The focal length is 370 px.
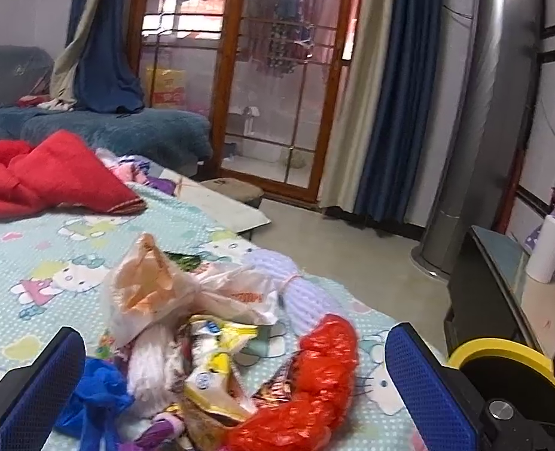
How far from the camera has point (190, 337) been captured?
0.921 ft

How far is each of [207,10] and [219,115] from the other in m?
0.819

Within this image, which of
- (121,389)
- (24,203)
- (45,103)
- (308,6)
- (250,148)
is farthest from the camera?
(250,148)

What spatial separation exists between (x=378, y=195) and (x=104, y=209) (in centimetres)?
181.4

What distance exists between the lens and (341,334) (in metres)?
0.274

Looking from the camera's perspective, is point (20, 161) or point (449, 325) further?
point (449, 325)

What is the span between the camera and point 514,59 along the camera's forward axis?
4.726ft

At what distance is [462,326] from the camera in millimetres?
1125

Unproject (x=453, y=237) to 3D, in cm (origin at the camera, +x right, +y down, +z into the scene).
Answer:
(92.5, 5.6, 178.0)

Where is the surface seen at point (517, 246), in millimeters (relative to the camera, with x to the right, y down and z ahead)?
(928, 72, 1195)

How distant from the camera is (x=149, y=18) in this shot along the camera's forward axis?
7.967 ft

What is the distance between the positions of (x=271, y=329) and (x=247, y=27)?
2499mm

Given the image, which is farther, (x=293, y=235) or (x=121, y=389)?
(x=293, y=235)

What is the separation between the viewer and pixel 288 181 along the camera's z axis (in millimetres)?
2619

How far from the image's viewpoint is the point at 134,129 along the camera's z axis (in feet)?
5.593

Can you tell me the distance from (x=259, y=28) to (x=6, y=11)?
2196 millimetres

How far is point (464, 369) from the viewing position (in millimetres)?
453

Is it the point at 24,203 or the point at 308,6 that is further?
the point at 308,6

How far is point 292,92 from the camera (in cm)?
242.1

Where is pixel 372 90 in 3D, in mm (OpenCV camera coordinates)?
(547, -748, 1922)

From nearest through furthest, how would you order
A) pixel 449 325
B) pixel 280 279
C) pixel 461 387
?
pixel 461 387
pixel 280 279
pixel 449 325

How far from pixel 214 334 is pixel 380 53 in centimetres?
197.1

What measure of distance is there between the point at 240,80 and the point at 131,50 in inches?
35.55
